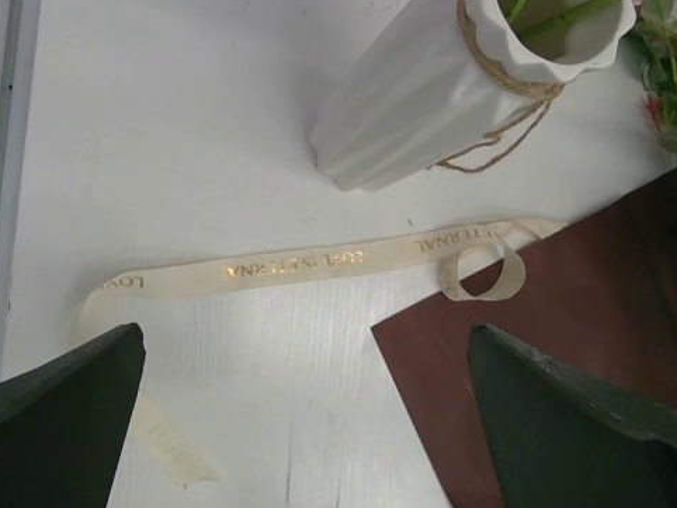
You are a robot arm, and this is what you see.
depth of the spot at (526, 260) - 47.7 cm
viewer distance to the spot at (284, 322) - 41.7 cm
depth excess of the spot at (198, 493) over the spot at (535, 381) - 28.6 cm
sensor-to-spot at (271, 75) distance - 42.6 cm
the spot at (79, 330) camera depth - 37.0 cm
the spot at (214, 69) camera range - 41.4 cm
